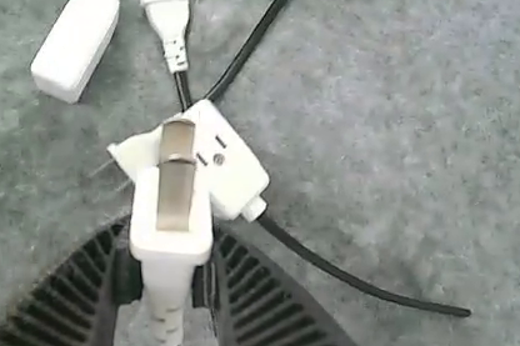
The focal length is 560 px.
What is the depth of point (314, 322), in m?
0.096
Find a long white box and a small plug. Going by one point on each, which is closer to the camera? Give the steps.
Long white box: at (75, 40), depth ≈ 24.0 cm
Small plug: at (168, 13), depth ≈ 26.9 cm
Compare the depths: 24.0 < 26.9
Closer: long white box
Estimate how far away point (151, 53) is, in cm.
27.5
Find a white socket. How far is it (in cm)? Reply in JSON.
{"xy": [226, 166], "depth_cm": 24.4}
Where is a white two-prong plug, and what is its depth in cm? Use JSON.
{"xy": [168, 224], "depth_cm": 12.1}
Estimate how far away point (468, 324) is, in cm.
28.5
